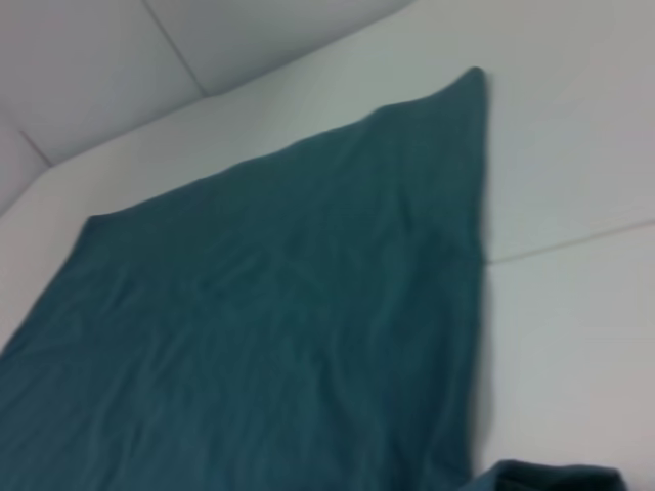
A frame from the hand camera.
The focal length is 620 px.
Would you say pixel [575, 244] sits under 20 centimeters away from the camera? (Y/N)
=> N
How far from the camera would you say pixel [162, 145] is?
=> 94.2 centimeters, roughly.
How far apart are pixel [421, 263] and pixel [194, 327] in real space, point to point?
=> It comes to 19.8 centimeters.
